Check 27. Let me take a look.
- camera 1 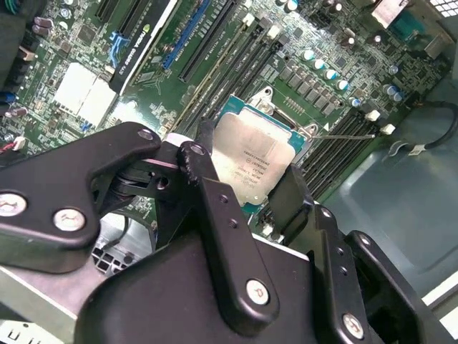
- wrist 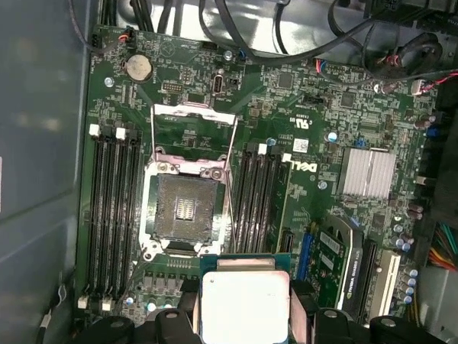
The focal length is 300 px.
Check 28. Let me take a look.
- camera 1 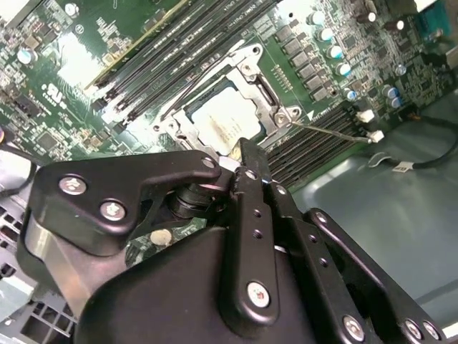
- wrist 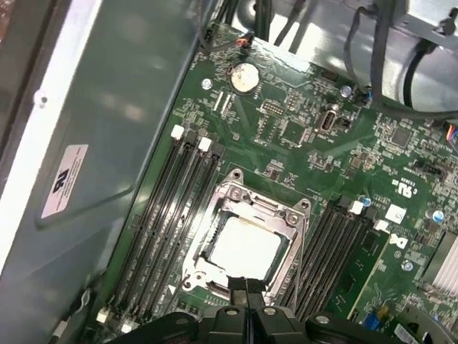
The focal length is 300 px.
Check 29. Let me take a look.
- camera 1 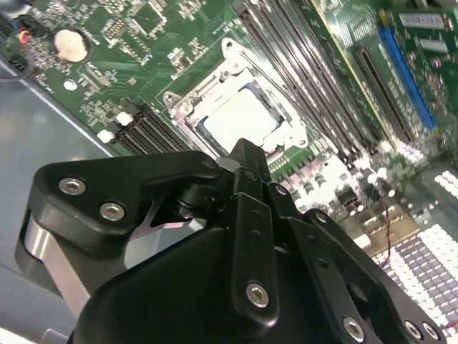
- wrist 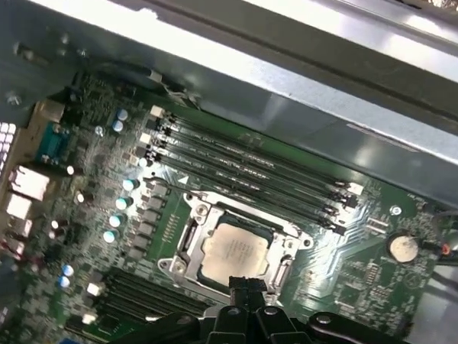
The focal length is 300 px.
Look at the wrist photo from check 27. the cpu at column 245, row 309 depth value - 142 millimetres
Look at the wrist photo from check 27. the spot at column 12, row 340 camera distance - 188 millimetres
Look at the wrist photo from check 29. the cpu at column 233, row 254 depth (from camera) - 222 millimetres
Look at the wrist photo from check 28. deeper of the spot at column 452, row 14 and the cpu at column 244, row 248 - The cpu at column 244, row 248
